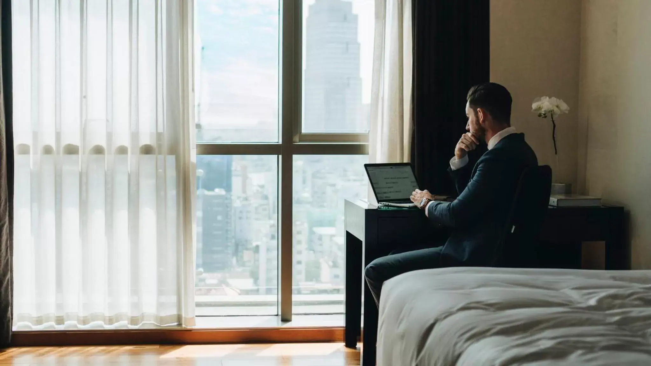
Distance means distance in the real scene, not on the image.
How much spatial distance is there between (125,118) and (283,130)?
82cm

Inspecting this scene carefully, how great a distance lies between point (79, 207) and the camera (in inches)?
115

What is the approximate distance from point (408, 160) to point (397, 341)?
1.69m

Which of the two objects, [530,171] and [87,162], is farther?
[87,162]

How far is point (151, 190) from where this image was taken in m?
2.97

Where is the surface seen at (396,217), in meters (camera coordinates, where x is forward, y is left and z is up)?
(2.53, -0.31, -0.15)

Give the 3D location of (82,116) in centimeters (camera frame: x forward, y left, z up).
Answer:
(292, 123, 34)

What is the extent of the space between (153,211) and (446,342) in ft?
7.08

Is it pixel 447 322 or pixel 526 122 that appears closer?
pixel 447 322

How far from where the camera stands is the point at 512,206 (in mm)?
2121

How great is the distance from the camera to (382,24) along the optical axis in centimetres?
304

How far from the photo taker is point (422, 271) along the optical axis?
1.67 m

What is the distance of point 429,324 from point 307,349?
72.1 inches

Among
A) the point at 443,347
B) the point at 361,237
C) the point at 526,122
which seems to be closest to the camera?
the point at 443,347

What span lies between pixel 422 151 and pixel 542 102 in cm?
64

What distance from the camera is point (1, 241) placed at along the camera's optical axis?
280 cm

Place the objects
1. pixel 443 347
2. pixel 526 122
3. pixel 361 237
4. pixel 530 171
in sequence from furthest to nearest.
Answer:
pixel 526 122, pixel 361 237, pixel 530 171, pixel 443 347

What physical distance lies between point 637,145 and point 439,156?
92 centimetres

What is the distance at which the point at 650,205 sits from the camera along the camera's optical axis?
263cm

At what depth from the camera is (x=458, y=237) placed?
2.30 metres

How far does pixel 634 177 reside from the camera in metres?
2.72

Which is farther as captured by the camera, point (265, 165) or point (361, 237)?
point (265, 165)

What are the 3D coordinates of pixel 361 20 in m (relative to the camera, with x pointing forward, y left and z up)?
(3.21, -0.20, 0.91)
